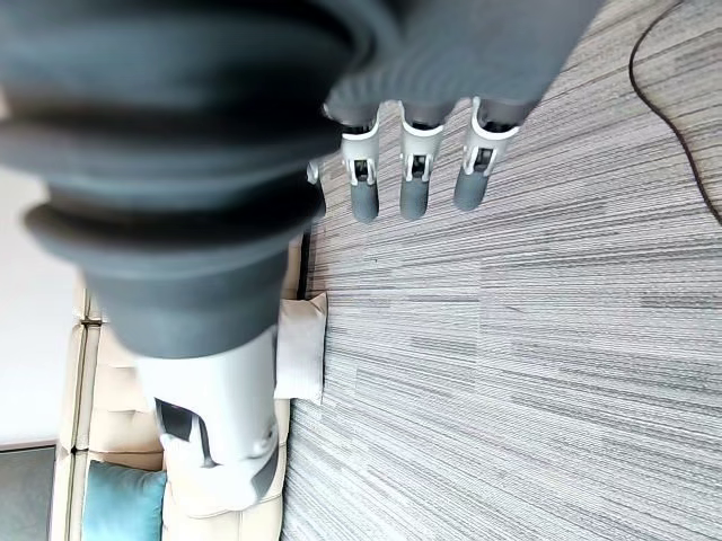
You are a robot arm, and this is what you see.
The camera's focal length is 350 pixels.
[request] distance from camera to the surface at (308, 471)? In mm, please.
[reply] 1321 mm.
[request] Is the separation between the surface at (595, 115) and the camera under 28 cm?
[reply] No.
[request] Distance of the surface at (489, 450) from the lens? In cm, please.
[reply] 74.8 cm.
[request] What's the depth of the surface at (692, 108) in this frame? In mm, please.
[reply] 529 mm.
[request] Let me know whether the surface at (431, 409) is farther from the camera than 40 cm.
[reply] Yes.
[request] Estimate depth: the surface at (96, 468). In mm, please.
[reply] 1534 mm.
